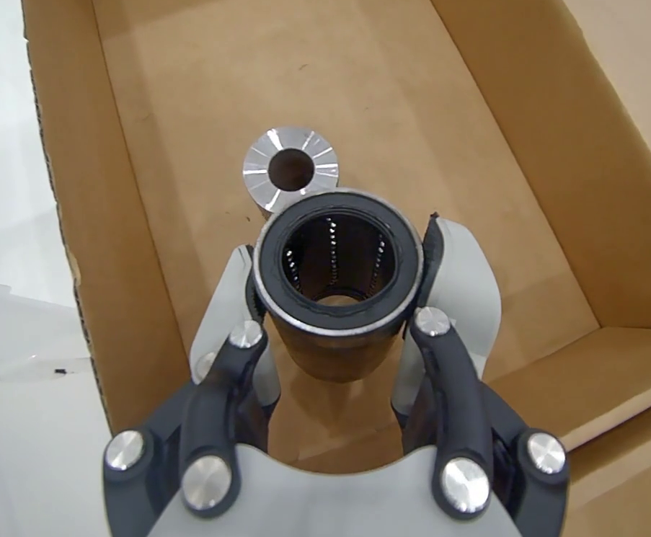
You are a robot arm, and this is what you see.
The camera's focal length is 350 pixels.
the flanged bushing seen at x=325, y=169 distance to camera: 131mm
nearer the camera, the cylindrical bearing seen at x=337, y=322 or the point at x=34, y=68: the cylindrical bearing seen at x=337, y=322
farther object (the point at x=216, y=334 | the point at x=205, y=155): the point at x=205, y=155
the point at x=600, y=131 range from camera: 127mm
distance camera to the point at x=17, y=224: 193mm
distance camera to the point at x=0, y=91: 205mm
line length the flanged bushing seen at x=325, y=169 to the cylindrical bearing seen at x=337, y=322: 63mm
sensor-to-point at x=569, y=222 distance: 160mm
